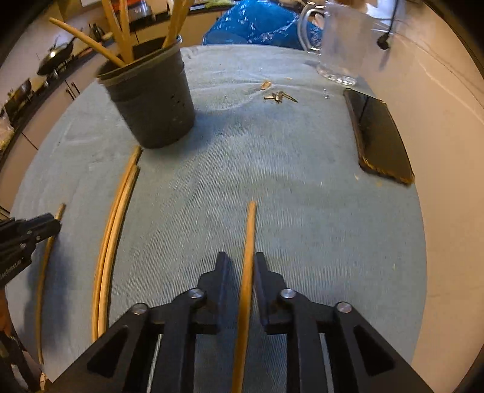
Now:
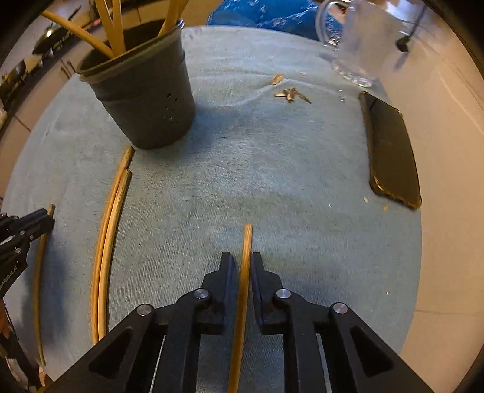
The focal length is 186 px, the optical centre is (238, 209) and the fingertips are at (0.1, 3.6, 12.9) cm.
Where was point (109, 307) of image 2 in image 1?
[111, 306]
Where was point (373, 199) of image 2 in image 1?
[364, 177]
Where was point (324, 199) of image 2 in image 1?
[316, 179]
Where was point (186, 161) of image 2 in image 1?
[188, 155]
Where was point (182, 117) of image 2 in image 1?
[183, 118]
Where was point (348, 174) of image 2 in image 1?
[338, 157]
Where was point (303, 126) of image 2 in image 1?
[292, 120]
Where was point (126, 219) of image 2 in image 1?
[132, 212]
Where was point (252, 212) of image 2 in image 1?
[248, 192]
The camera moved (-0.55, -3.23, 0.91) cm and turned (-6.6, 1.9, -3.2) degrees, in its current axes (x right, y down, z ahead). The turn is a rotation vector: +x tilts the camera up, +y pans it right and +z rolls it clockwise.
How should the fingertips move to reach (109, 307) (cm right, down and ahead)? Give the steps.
Match in image 1: (111, 306)
Lens distortion: too large to triangulate
Depth by eye ≈ 11.3 cm
Right of the camera ≈ -10.9 cm
Down from the camera ≈ 8.4 cm
From the fingertips = (right, down, depth) − fingertips = (-10.9, 8.4, 11.3) − (0.1, 3.6, 12.9) = (-11.0, 4.8, -1.6) cm
Would closing now pinch that exact spot? no
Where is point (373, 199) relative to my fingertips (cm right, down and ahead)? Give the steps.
Match in image 1: (364, 177)
Lens distortion: too large to triangulate
Depth by eye ≈ 14.2 cm
Right of the camera ≈ 12.7 cm
Down from the camera ≈ -0.9 cm
From the fingertips = (right, down, depth) − fingertips = (12.7, -0.9, 14.2) − (0.1, 3.6, 12.9) = (12.6, -4.5, 1.3) cm
Would closing now pinch that exact spot? no
